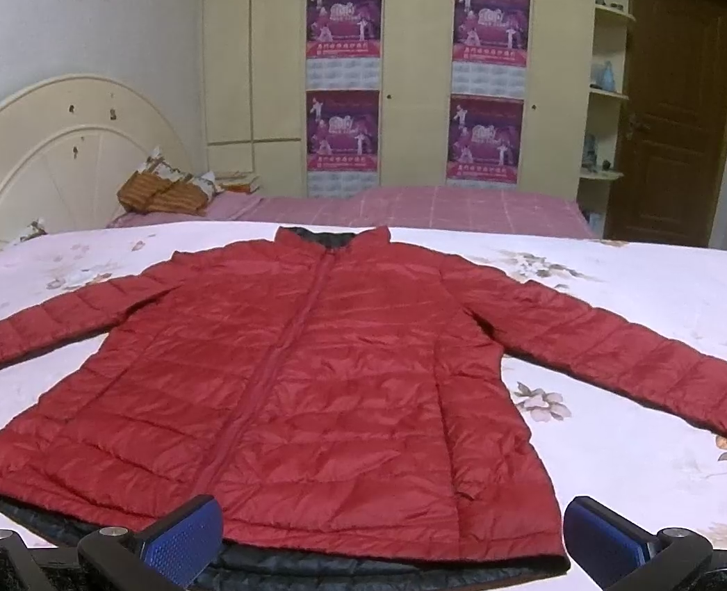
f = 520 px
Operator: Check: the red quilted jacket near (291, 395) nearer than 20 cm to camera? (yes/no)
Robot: no
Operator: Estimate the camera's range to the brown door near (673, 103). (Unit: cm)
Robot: 281.0
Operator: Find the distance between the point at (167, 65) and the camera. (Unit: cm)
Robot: 231.4
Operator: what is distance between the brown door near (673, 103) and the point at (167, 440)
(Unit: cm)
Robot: 353.3
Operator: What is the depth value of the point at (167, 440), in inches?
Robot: 14.4
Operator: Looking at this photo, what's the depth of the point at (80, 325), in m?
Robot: 0.571
